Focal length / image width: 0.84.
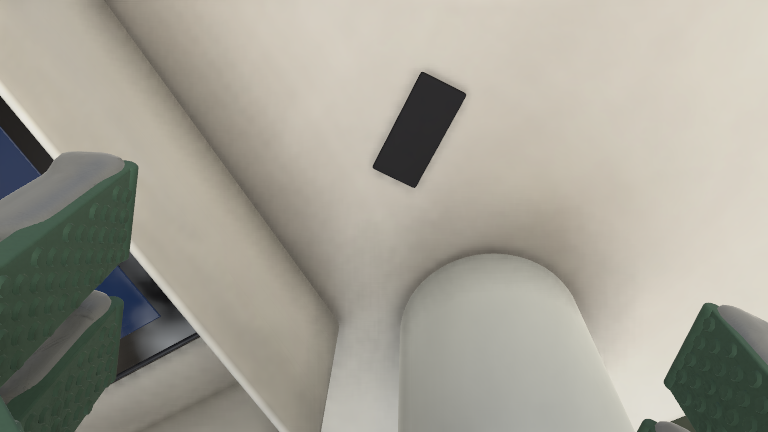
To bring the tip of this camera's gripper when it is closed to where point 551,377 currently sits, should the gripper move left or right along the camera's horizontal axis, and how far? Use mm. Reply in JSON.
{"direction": "right", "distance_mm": 61}

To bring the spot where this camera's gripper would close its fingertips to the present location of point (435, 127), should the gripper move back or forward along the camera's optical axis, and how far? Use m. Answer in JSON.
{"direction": "forward", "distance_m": 0.184}

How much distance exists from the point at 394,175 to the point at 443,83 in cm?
5.2

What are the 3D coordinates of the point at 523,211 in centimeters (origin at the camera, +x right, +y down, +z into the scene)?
(7.3, -0.2, 33.7)

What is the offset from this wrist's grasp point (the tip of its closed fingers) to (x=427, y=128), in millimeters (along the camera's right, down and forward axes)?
(19, -69, 184)

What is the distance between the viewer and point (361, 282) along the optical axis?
35.7cm

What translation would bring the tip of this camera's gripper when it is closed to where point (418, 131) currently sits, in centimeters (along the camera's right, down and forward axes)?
(1.4, -6.8, 18.5)

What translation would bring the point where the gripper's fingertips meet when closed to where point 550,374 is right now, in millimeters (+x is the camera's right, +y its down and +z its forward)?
(61, 35, 114)

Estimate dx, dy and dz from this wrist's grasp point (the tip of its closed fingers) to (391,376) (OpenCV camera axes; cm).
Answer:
(0.2, 6.9, 24.8)

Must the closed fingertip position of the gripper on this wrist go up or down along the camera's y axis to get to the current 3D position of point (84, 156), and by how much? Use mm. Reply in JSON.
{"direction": "up", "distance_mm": 36}

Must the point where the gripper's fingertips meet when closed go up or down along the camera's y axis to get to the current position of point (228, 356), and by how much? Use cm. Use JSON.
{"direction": "down", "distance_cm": 2.8}

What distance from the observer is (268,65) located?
1.021 feet

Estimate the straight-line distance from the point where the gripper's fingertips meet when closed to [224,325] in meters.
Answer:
0.140

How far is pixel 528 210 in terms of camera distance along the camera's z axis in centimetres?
33.7

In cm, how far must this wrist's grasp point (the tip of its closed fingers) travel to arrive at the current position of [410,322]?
19.8

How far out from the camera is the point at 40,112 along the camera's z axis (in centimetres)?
21.7

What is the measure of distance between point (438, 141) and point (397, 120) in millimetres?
23

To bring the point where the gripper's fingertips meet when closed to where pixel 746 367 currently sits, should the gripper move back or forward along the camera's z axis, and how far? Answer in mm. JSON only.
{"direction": "back", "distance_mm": 22}

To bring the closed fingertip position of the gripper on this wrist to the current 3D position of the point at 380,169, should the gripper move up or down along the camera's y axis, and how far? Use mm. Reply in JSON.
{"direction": "up", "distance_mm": 49}

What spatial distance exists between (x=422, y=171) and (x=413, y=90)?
42 millimetres
